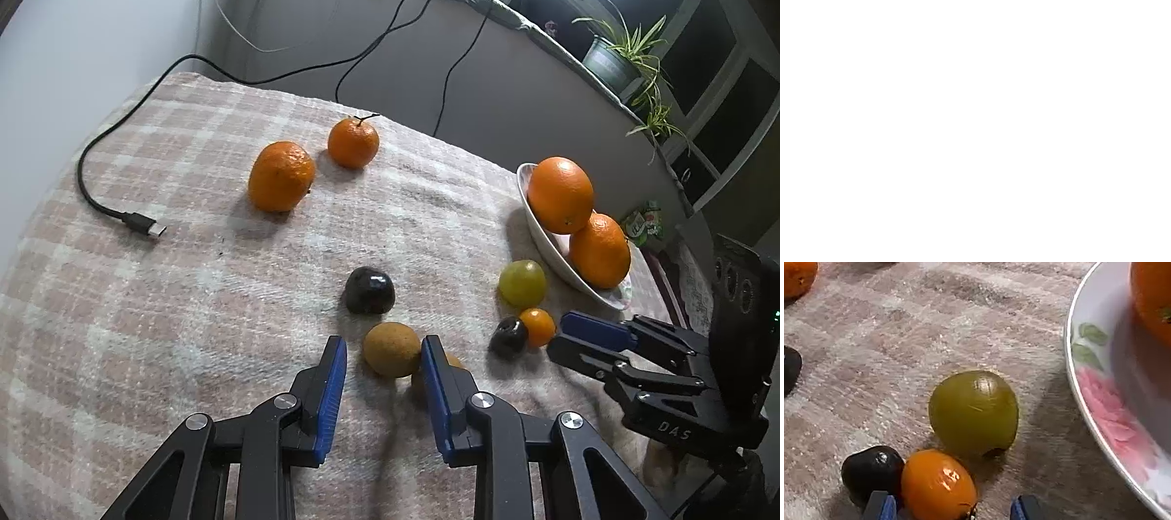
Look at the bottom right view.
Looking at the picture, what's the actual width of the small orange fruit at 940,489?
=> 2.8cm
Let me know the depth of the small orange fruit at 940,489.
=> 13.1cm
